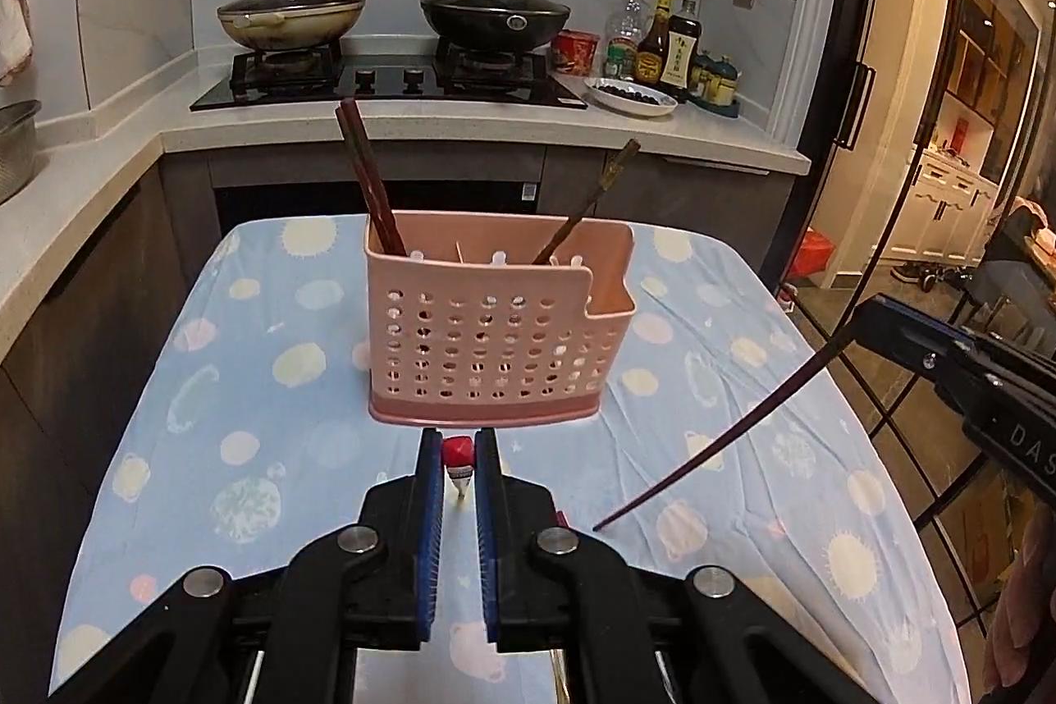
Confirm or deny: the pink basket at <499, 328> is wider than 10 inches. No
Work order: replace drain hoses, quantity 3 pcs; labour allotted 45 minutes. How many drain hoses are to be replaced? 3 pcs
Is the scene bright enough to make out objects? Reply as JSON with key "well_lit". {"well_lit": true}
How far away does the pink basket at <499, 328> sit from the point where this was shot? 12.6 inches
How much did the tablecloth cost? Can't tell from the photo
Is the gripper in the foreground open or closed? Slightly open, nearly closed
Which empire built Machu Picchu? The Inca Empire
